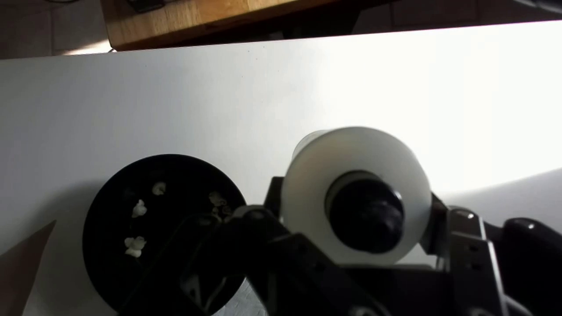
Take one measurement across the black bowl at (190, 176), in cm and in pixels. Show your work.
Actual span ~ 17.0 cm
Opposite edges: (86, 268), (210, 164)
Span in pixels = sqrt((210 - 86)**2 + (268 - 164)**2) = 162 px
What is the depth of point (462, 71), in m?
0.403
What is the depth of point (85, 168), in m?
0.404
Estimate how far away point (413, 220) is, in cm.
13.6
